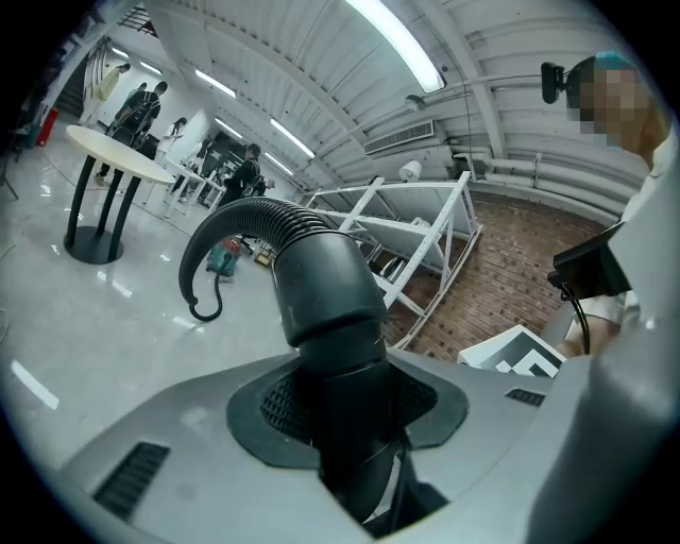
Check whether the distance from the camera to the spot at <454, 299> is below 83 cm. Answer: no
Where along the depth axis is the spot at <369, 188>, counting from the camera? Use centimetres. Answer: 165.2 cm
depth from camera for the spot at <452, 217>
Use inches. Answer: 35.6 in
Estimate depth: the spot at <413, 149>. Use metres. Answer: 1.573 m
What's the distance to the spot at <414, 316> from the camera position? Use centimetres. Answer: 136.6 cm
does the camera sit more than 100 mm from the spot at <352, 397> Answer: no
